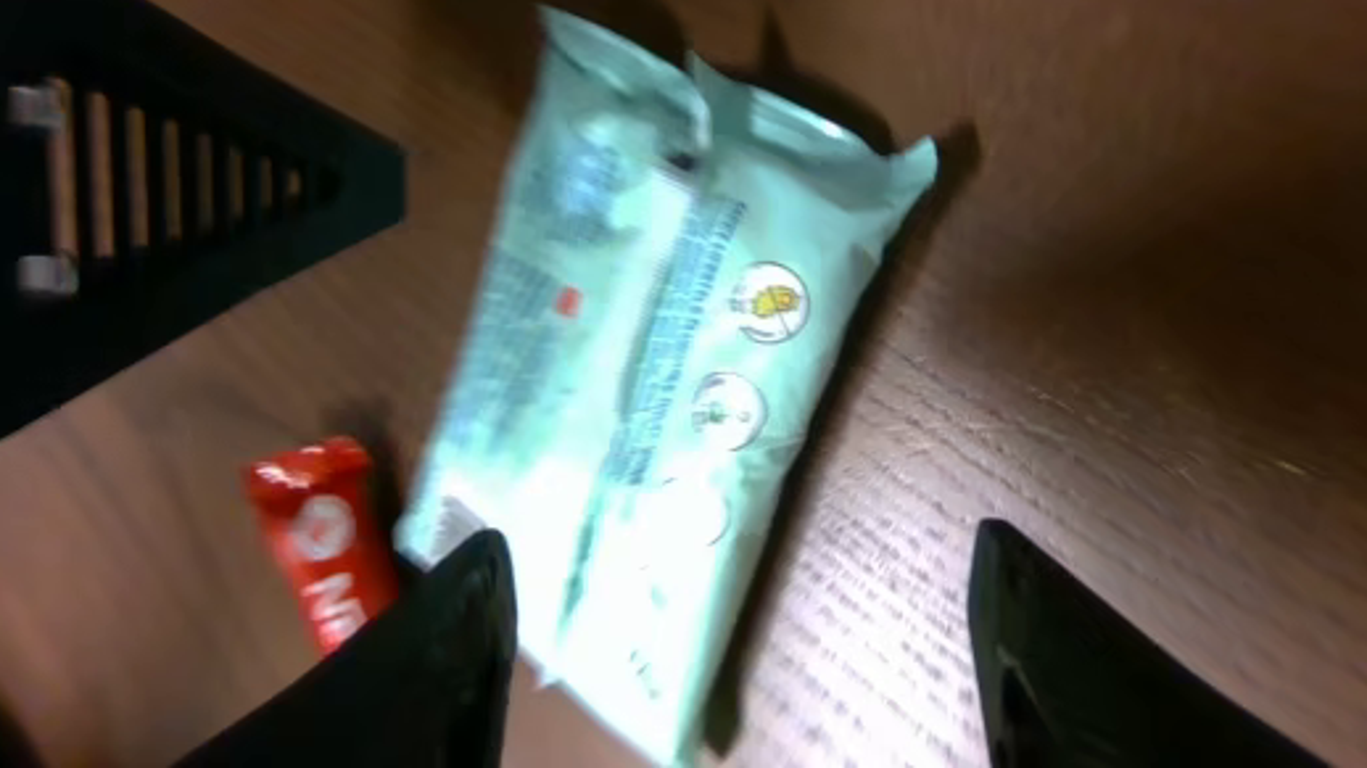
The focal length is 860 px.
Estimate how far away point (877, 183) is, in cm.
14.3
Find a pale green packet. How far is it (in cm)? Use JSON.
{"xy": [703, 212], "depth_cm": 14.4}
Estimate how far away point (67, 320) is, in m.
0.11
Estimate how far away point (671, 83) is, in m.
0.15
